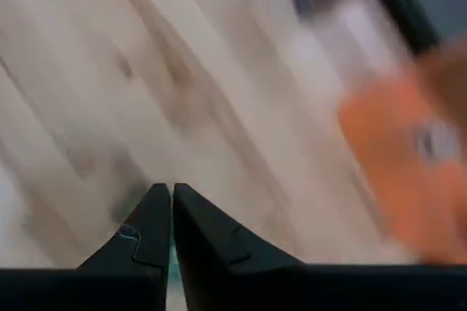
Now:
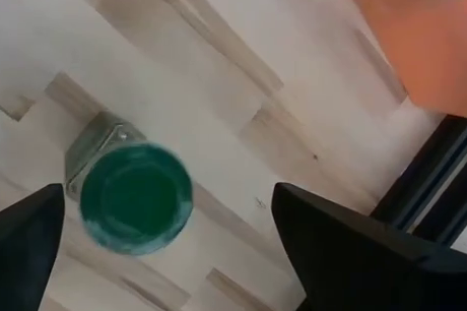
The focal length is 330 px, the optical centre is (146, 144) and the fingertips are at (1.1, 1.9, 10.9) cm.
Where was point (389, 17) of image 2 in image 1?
[381, 172]
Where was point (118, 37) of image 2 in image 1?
[173, 135]
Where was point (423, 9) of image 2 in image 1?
[407, 172]
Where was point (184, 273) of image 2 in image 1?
out of view
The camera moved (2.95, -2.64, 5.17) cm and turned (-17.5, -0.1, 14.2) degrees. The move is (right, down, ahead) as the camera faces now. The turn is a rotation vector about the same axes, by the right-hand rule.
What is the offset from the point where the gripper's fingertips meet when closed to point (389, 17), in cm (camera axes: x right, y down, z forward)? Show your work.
In image 1: (381, 172)
Lens distortion: small
With the camera's turn undone = (381, 172) rotated by (17.5, 0.1, -14.2) degrees = (380, 8)
Shift in x = 380 - 389 = -9 px, too small to triangulate
Depth by eye: about 24.3 cm
Right of the camera: about 18.1 cm
Down from the camera: about -9.5 cm
Offset = (right, down, depth) - fingertips = (18.1, -9.5, 24.3) - (1.1, 1.9, 10.9) = (17.0, -11.4, 13.4) cm
Would closing now pinch that exact spot? no
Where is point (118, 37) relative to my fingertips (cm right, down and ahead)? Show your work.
In image 1: (173, 135)
Lens distortion: small
With the camera's turn undone = (173, 135) rotated by (17.5, 0.1, -14.2) degrees = (159, 24)
Shift in x = 159 - 118 = 41 px
Pixels from centre = 159 - 146 = 13 px
Depth = (focal length * move right - pixels from centre * move ahead) / shift = (330 * 2.95 - 13 * 5.17) / 41 = (973.5 - 67.21) / 41 = 906.29 / 41 = 22.1 cm
Right of the camera = (x - centre x) * depth / focal length = (118 - 146) * 22.1 / 330 = -1.9 cm
Down from the camera = (y - centre y) * depth / focal length = (37 - 144) * 22.1 / 330 = -7.2 cm
Offset = (right, down, depth) - fingertips = (-1.9, -7.2, 22.1) - (1.1, 1.9, 10.9) = (-3.0, -9.1, 11.2) cm
Would closing now pinch that exact spot? no
